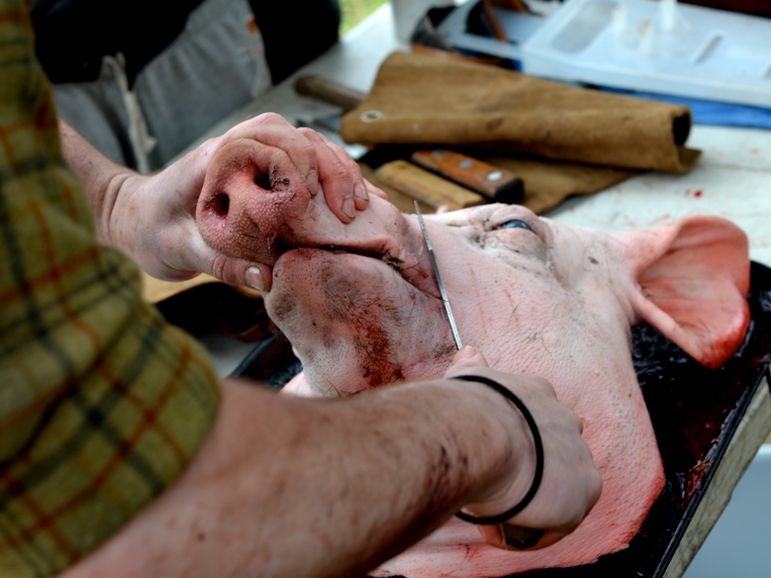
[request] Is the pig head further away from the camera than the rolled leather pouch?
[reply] No
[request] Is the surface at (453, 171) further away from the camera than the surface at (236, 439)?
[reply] Yes
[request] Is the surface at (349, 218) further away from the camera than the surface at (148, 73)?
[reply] No
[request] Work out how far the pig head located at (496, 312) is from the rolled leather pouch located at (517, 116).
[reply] Approximately 56.7 cm
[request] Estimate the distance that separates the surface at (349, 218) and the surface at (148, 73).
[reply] Approximately 96.6 cm
